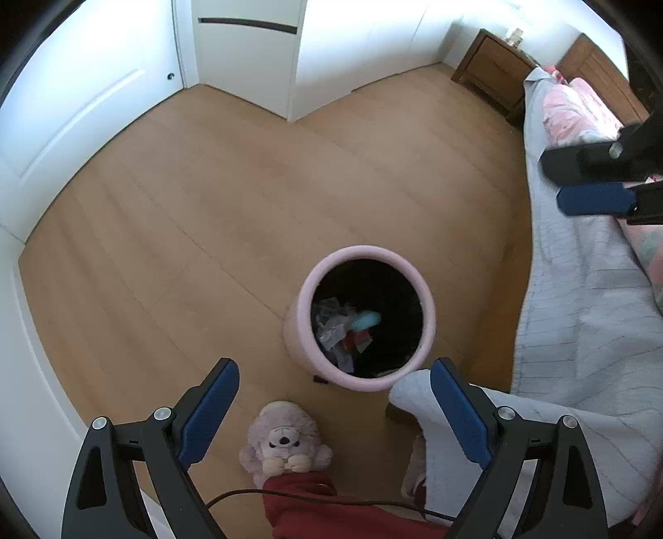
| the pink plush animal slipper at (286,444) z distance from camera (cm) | 36 |
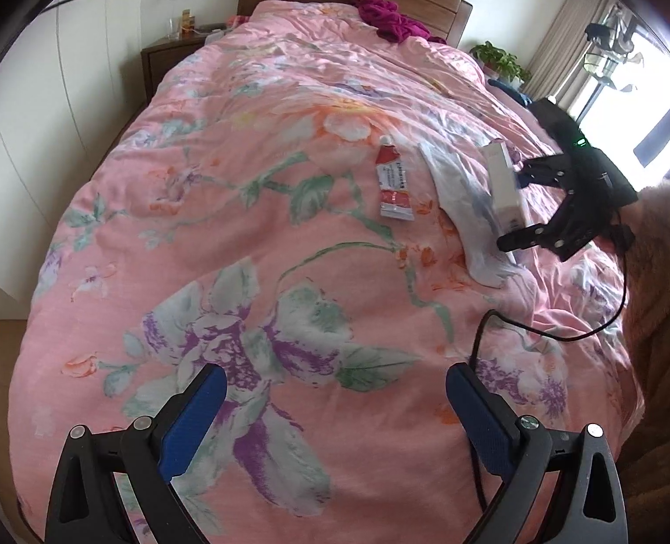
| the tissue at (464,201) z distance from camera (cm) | 21 |
